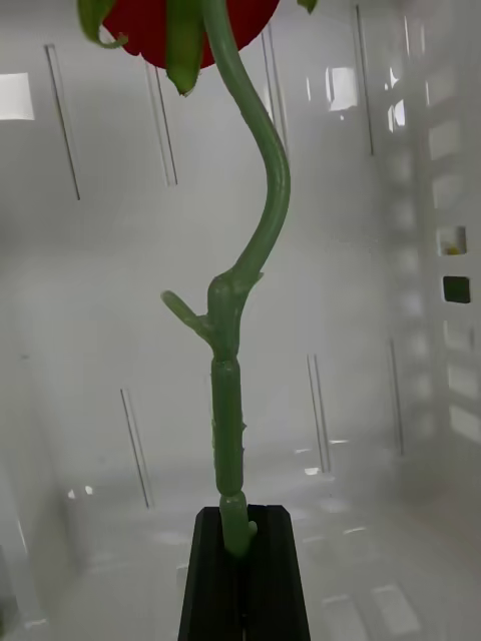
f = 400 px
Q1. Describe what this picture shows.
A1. A black gripper is at the bottom end of a curved green stem with a red part at the top, in front of a white plastic container with slots.

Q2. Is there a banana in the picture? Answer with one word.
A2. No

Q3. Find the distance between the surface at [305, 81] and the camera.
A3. ~217mm

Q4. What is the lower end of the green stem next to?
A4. The lower end of the green stem is next to the black gripper.

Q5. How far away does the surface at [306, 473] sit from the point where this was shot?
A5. ~251mm

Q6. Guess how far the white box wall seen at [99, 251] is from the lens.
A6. ~219mm

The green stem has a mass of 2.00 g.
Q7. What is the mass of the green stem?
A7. The green stem has a mass of 2.00 g.

